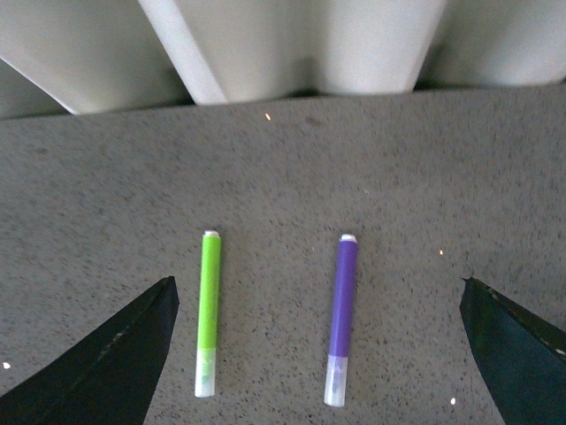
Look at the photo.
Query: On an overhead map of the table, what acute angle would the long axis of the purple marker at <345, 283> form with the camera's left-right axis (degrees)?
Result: 82°
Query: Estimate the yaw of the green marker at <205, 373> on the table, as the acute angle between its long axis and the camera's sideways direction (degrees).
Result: 90°
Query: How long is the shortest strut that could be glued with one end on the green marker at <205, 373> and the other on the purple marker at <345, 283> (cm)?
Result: 8.4 centimetres
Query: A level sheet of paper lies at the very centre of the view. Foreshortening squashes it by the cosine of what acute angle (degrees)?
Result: 19°
